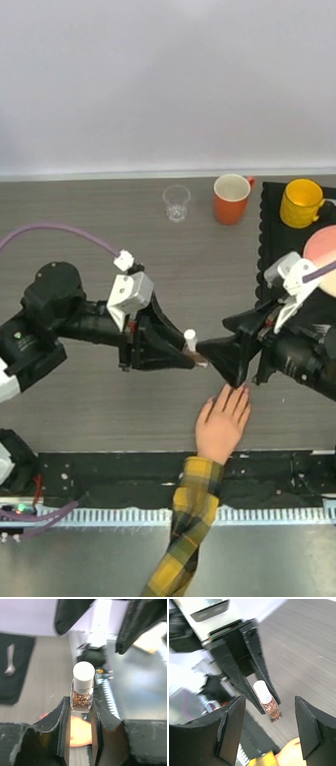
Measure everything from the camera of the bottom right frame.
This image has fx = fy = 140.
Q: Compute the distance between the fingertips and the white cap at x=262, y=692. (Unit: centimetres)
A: 1.7cm
